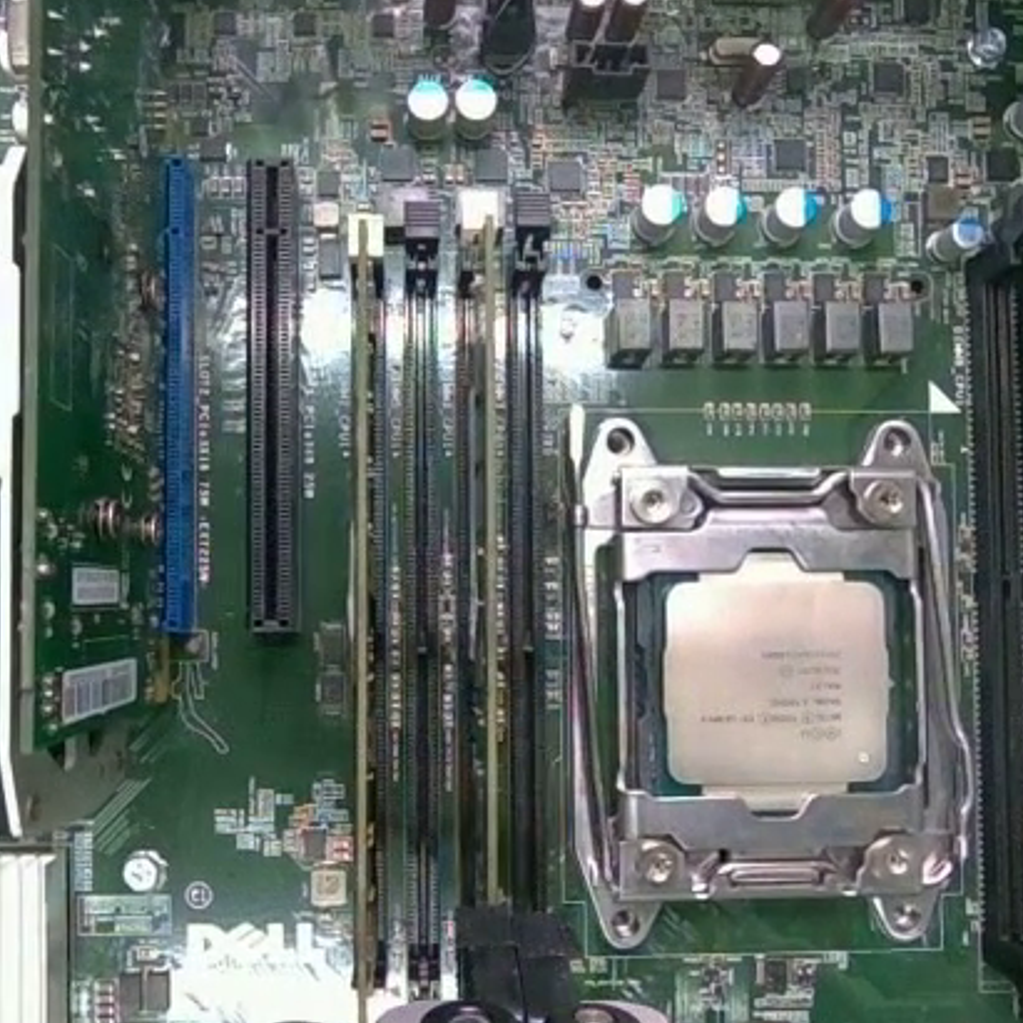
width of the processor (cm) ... 4
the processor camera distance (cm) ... 19
